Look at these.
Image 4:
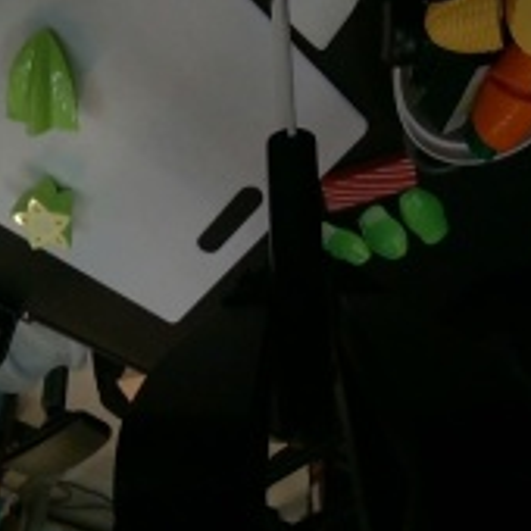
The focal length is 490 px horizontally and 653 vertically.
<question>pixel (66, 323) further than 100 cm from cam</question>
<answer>No</answer>
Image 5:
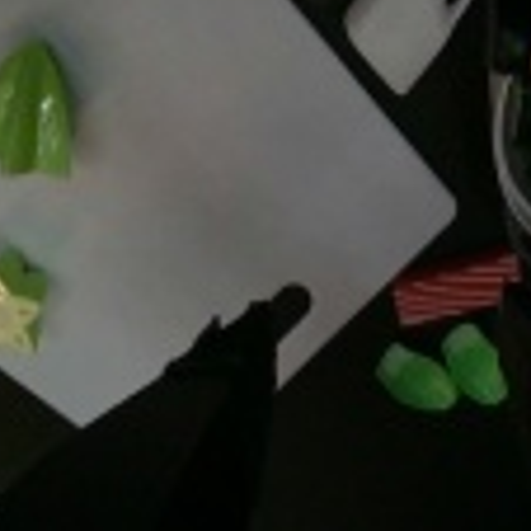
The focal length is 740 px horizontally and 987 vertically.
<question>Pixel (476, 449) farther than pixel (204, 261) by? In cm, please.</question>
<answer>7.0 cm</answer>
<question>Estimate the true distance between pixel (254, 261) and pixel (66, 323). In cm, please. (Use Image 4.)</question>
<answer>22.1 cm</answer>
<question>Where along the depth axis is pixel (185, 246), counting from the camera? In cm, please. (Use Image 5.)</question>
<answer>43.7 cm</answer>
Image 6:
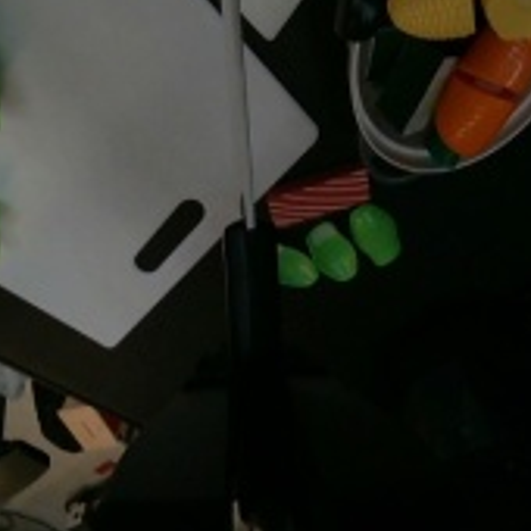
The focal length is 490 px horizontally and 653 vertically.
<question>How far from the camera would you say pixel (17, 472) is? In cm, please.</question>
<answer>80.3 cm</answer>
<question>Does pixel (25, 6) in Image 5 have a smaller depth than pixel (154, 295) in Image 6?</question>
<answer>Yes</answer>
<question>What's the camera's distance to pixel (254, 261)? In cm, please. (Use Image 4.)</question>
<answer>46.8 cm</answer>
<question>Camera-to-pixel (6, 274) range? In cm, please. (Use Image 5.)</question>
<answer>42.7 cm</answer>
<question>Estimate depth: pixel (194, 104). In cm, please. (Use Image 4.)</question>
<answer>35.6 cm</answer>
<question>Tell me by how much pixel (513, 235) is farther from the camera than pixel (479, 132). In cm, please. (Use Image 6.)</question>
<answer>15.4 cm</answer>
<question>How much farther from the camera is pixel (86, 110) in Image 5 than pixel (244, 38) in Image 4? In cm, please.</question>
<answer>7.4 cm</answer>
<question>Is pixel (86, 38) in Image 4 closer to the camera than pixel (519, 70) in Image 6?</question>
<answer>No</answer>
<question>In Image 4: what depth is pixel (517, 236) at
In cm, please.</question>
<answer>44.5 cm</answer>
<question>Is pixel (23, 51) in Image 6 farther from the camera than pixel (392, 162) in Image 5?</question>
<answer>No</answer>
